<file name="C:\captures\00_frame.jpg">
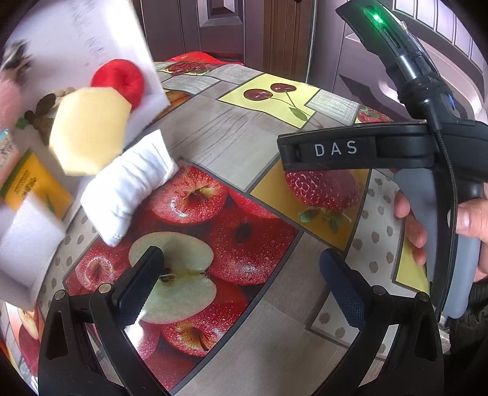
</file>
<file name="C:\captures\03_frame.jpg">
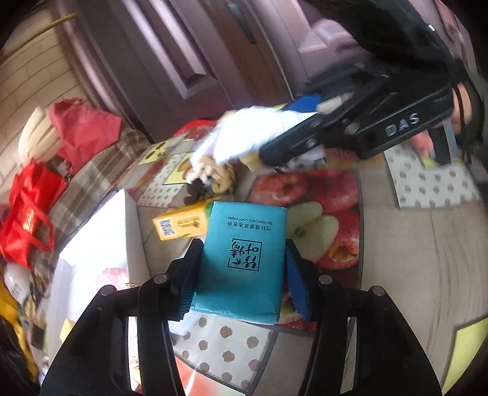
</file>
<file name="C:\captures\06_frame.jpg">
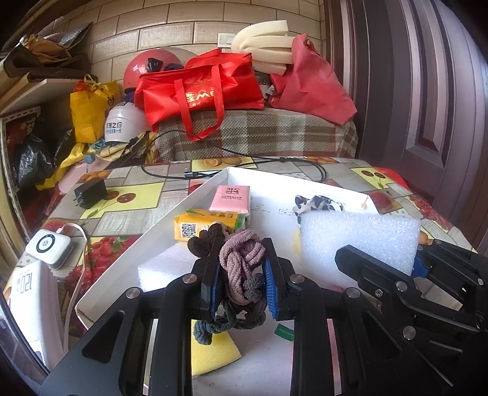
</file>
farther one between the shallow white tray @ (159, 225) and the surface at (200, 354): the shallow white tray @ (159, 225)
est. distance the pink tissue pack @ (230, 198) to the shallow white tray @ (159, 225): 0.100 metres
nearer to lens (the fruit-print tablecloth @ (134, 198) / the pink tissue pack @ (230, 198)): the pink tissue pack
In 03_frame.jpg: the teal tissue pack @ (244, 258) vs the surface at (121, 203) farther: the surface at (121, 203)
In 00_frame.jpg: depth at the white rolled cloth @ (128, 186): 0.108 metres
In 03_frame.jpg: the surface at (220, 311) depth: 0.085 metres
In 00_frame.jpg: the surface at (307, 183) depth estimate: 0.143 metres
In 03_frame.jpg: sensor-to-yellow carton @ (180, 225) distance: 0.157 metres
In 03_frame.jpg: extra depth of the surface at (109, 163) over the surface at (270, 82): 0.133 metres
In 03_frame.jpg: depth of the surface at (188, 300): 0.076 metres
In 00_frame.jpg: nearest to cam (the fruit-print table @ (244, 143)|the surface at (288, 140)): the surface at (288, 140)
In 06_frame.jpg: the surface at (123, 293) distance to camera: 0.063 metres
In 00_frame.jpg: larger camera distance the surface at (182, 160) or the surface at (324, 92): the surface at (324, 92)
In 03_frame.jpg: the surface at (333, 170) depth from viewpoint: 0.180 metres
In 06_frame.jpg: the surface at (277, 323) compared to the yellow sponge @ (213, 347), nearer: the yellow sponge @ (213, 347)
